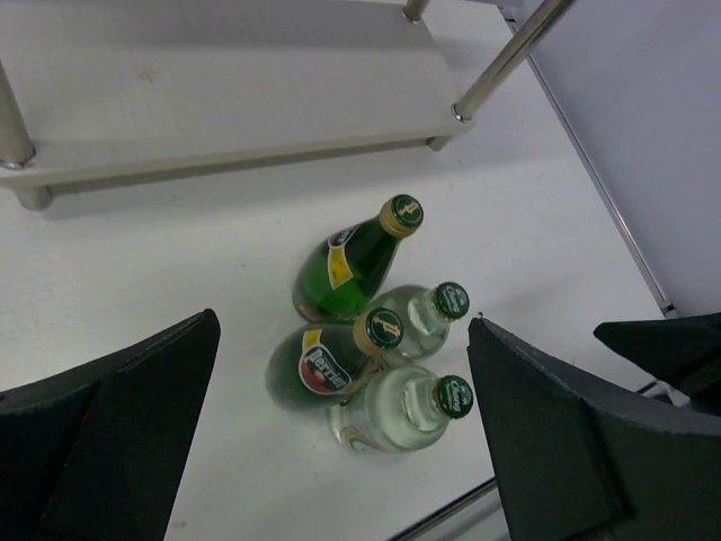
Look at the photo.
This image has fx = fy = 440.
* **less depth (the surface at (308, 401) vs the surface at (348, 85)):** the surface at (308, 401)
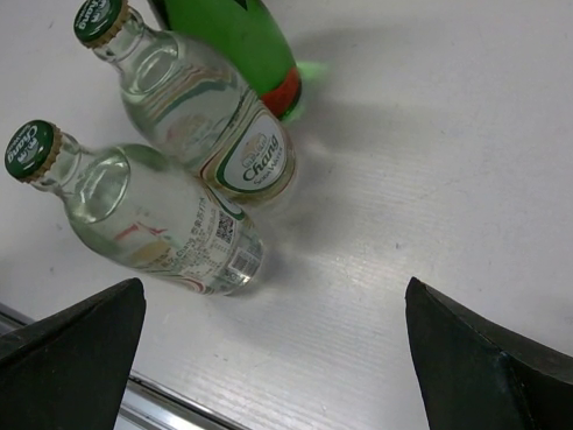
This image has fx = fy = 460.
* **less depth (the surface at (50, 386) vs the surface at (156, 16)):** the surface at (50, 386)
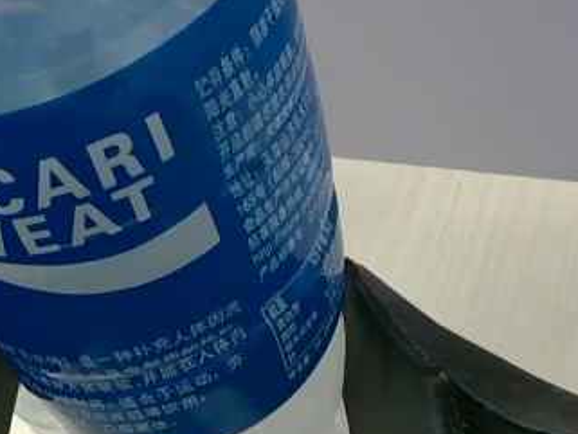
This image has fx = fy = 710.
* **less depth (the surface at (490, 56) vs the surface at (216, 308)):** the surface at (216, 308)
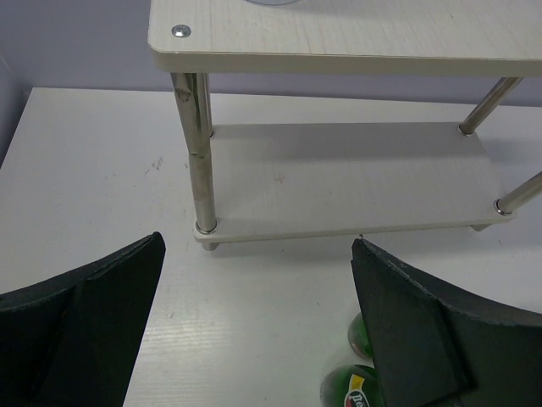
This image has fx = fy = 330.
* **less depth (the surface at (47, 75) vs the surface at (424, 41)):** the surface at (424, 41)
